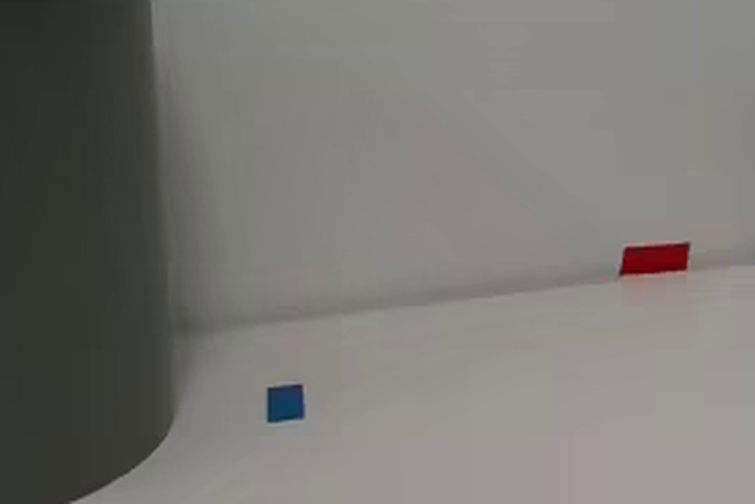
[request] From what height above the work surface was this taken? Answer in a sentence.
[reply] The camera is at 25.9 centimetres.
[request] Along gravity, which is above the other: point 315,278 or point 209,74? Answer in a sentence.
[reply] It's point 209,74.
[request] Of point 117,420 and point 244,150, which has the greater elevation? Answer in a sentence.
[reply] Point 244,150 is higher.
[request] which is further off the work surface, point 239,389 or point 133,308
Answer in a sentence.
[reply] It's point 133,308.
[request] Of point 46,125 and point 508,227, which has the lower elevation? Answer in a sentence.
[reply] It's point 508,227.
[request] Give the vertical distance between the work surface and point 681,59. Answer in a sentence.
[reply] Its height is 13.8 centimetres.
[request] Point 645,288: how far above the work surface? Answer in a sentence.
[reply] Its height is 0.0 centimetres.
